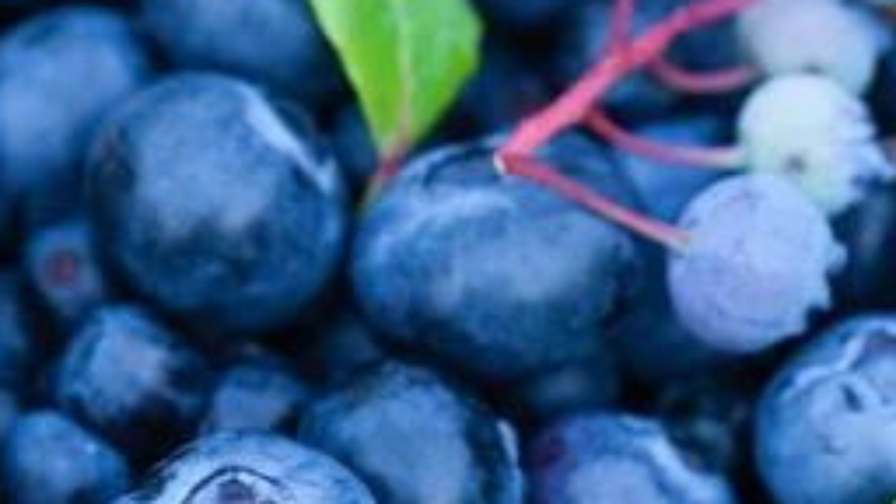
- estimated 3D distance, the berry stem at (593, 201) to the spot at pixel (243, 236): 2.0 centimetres.
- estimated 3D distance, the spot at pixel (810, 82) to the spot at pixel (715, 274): 1.7 centimetres.
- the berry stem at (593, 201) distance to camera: 19.9 centimetres.
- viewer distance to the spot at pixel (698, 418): 20.7 centimetres.
